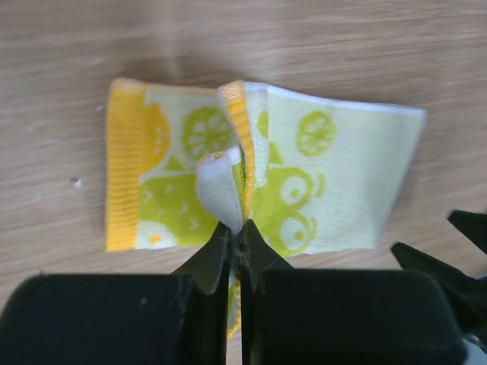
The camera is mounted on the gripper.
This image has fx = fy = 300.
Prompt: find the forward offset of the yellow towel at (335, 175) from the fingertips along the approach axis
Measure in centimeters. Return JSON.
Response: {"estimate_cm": 8.0}

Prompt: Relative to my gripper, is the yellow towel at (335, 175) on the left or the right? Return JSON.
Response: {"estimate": "right"}

